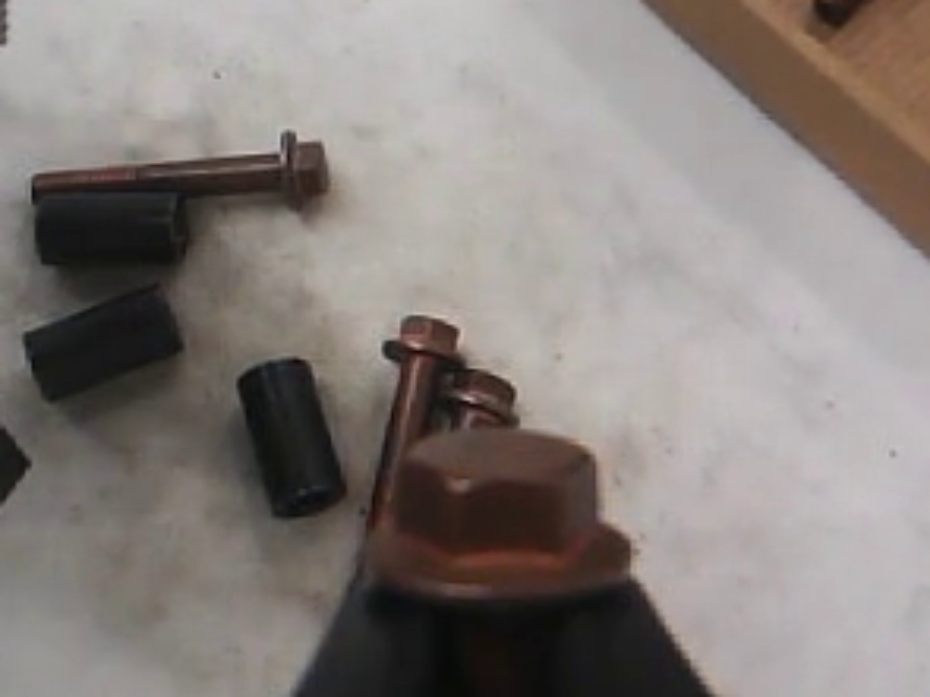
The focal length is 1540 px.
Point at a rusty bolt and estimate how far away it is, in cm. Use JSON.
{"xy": [490, 521], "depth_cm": 10.9}
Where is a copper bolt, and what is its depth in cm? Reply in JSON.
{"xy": [420, 348], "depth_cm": 36.3}
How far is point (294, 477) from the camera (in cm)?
35.0
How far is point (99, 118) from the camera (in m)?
0.406
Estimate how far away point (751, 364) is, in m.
0.380
